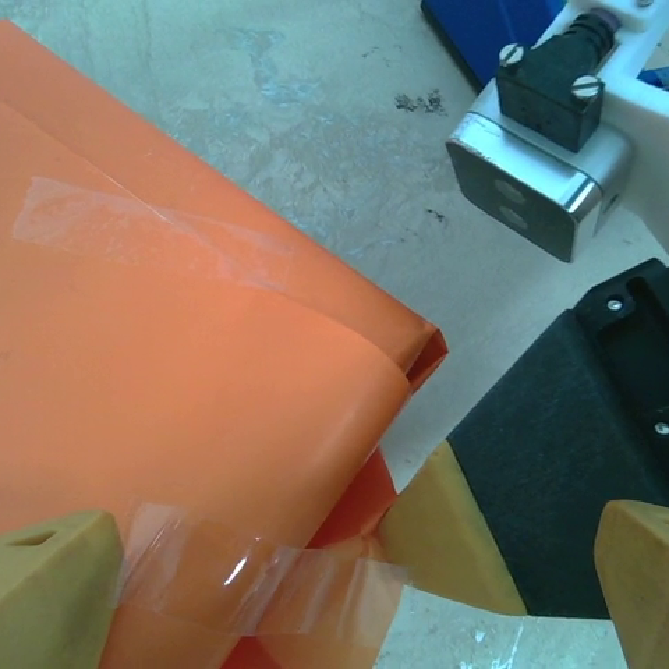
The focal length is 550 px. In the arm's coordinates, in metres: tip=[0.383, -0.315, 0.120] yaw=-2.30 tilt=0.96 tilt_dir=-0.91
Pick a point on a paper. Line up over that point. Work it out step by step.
Paper: at (159, 347)
Going straight down, the gripper lands at: (319, 547)
Error right in the picture ~ -0.040 m
Error up in the picture ~ 0.040 m
Picture right, in the arm's axes = (cos(yaw), sin(yaw)) = (cos(-2.30), sin(-2.30)) = (-0.666, -0.746)
Picture up, in the arm's axes = (-sin(yaw), cos(yaw)) = (0.746, -0.666)
Move = error right * picture right + error up * picture up = -0.040 * (-0.666, -0.746) + 0.040 * (0.746, -0.666) = (0.056, 0.003) m
Goal = tip + move = (0.383, -0.315) + (0.056, 0.003) = (0.439, -0.312) m
Length of the move = sqrt(0.056**2 + 0.003**2) = 0.056 m
Lined up before the move (within 0.02 m)? 0.056 >= 0.02, so no
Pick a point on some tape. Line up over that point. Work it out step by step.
Tape: at (257, 593)
Going straight down, the gripper lands at: (319, 547)
Error right in the picture ~ -0.013 m
Error up in the picture ~ -0.011 m
Picture right, in the arm's axes = (cos(yaw), sin(yaw)) = (cos(-2.30), sin(-2.30)) = (-0.666, -0.746)
Picture up, in the arm's axes = (-sin(yaw), cos(yaw)) = (0.746, -0.666)
Move = error right * picture right + error up * picture up = -0.013 * (-0.666, -0.746) + (-0.011) * (0.746, -0.666) = (0.000, 0.017) m
Goal = tip + move = (0.383, -0.315) + (0.000, 0.017) = (0.383, -0.298) m
Length of the move = sqrt(0.000**2 + 0.017**2) = 0.017 m
Lined up before the move (within 0.02 m)? 0.017 < 0.02, so yes
